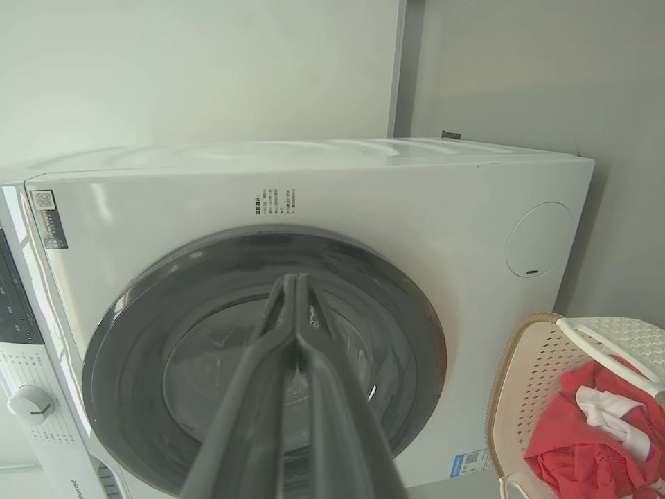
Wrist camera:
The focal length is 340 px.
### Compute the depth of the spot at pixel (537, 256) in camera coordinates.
The camera is 49.1 centimeters from the spot at pixel (537, 256).

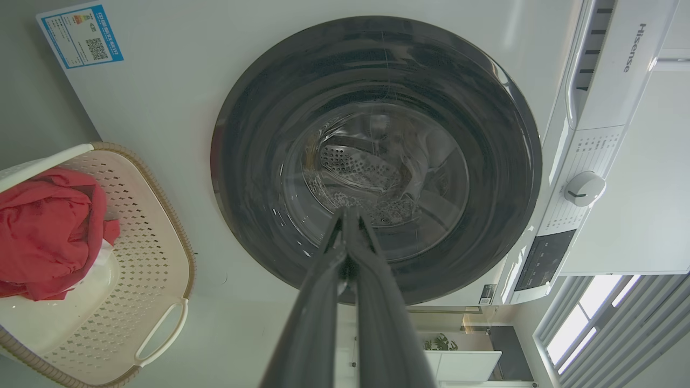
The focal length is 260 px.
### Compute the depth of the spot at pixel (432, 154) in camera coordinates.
The camera is 38.7 centimeters from the spot at pixel (432, 154).

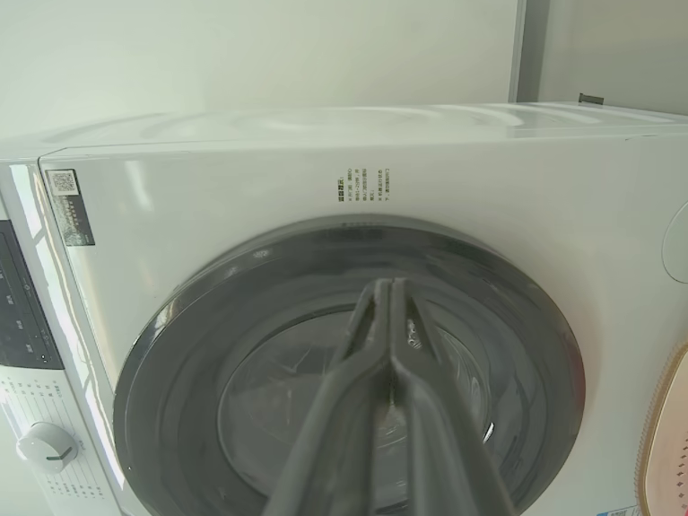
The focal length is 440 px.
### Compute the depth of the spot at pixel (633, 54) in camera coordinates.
The camera is 62.8 centimeters from the spot at pixel (633, 54).

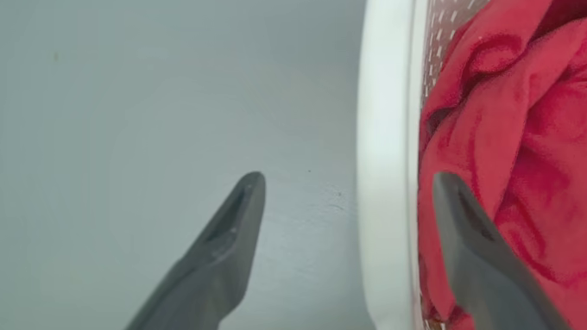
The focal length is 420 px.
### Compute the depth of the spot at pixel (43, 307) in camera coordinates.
The camera is 28.1 centimeters from the spot at pixel (43, 307).

